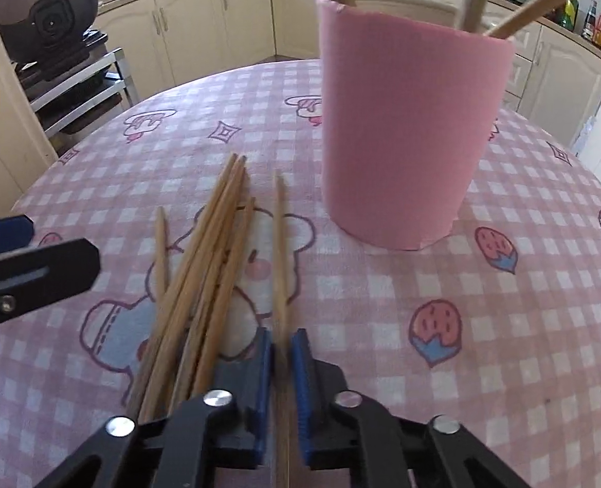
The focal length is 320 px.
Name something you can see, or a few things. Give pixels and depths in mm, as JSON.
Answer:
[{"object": "metal rack", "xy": [82, 77], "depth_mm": 568}, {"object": "pink cup", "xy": [410, 130], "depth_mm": 102}]

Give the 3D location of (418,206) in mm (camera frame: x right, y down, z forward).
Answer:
(51, -17, 130)

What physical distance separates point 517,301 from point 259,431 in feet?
0.46

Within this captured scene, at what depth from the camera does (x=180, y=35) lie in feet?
4.26

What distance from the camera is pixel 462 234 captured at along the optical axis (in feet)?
0.52

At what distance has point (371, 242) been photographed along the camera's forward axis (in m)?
0.15

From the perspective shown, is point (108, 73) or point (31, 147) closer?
point (31, 147)

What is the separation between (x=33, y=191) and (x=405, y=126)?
11.05 inches

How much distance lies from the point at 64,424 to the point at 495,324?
0.21 metres

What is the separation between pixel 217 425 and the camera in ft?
0.22

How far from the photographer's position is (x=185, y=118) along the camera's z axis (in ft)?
0.79

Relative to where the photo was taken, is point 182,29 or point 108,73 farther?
point 182,29

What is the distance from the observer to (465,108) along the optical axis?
0.09 m

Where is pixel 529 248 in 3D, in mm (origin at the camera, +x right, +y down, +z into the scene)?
(136, 1, 152)

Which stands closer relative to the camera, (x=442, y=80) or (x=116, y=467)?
(x=116, y=467)

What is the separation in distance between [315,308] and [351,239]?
43 millimetres

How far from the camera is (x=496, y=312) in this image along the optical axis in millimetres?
130

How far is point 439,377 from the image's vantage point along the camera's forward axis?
0.11 metres
